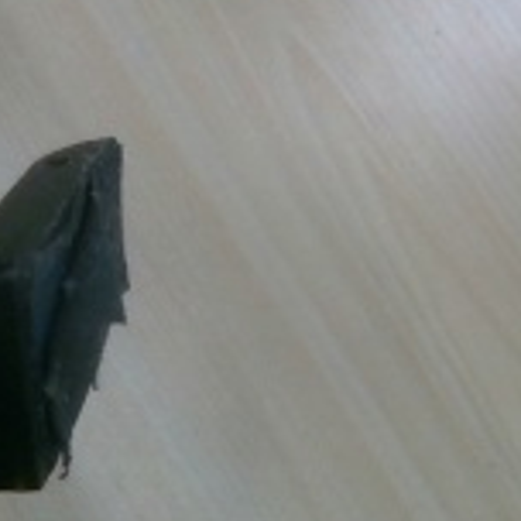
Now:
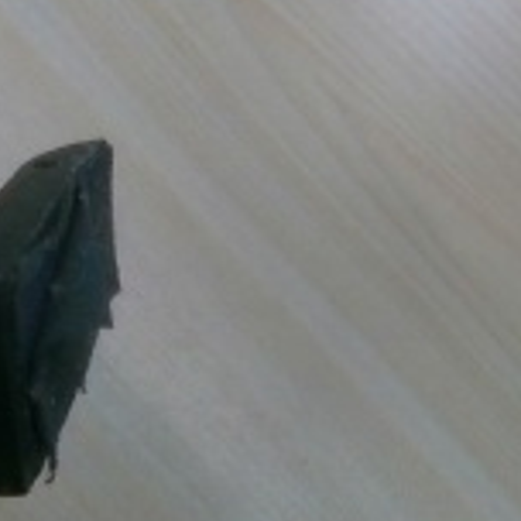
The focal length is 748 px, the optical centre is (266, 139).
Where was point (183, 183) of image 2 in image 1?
[236, 219]
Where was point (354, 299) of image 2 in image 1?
[363, 350]
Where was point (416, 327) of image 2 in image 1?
[410, 385]
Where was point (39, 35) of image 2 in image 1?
[134, 63]
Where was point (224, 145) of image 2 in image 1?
[274, 192]
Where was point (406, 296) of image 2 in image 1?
[406, 356]
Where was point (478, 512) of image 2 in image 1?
out of view
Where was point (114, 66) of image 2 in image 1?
[193, 103]
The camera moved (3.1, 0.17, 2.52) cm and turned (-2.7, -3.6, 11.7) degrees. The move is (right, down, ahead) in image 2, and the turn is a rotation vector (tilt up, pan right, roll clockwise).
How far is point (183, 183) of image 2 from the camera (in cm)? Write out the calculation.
Same point in image 1: (236, 219)
Lens distortion: small
Without the rotation = (236, 219) rotated by (2.7, 3.6, -11.7) degrees = (296, 183)
Shift in x = 296 − 183 = 113 px
Pixels from centre = 296 − 266 = 30 px
Depth = (focal length × move right − pixels from centre × move ahead) ÷ shift = (748 × 3.1 − 30 × 2.52) ÷ 113 = (2318.8 − 75.6) ÷ 113 = 2243.2 ÷ 113 = 19.9 cm
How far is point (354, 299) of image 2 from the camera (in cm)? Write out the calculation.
Same point in image 1: (363, 350)
Lens distortion: small
Without the rotation = (363, 350) rotated by (2.7, 3.6, -11.7) degrees = (447, 286)
Shift in x = 447 − 354 = 93 px
Pixels from centre = 447 − 266 = 181 px
Depth = (focal length × move right − pixels from centre × move ahead) ÷ shift = (748 × 3.1 − 181 × 2.52) ÷ 93 = (2318.8 − 456.12) ÷ 93 = 1862.68 ÷ 93 = 20.0 cm
